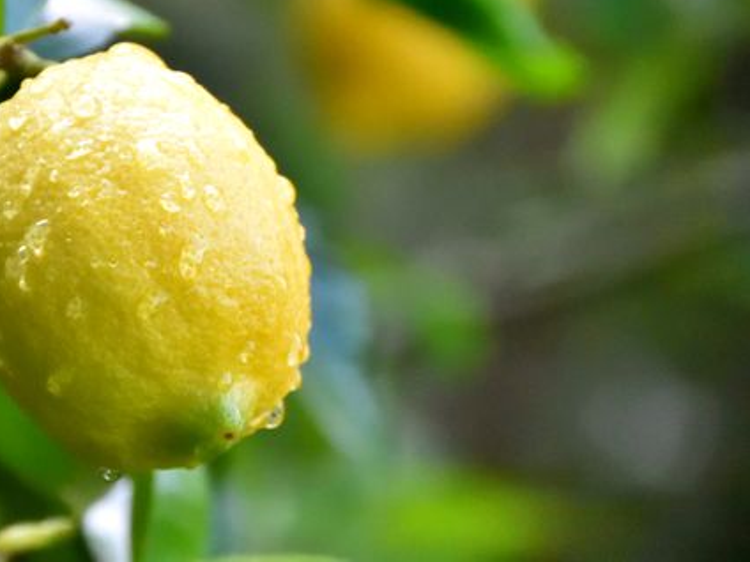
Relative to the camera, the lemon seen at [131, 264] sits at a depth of 15.5 inches.
